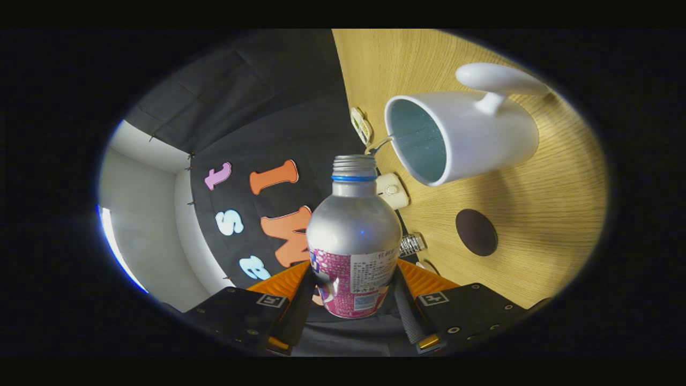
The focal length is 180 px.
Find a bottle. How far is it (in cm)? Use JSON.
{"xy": [353, 234], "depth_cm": 9.6}
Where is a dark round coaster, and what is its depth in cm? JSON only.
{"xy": [472, 224], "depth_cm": 23.5}
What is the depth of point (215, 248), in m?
0.830
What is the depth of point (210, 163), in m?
0.823
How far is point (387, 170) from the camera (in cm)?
57.8
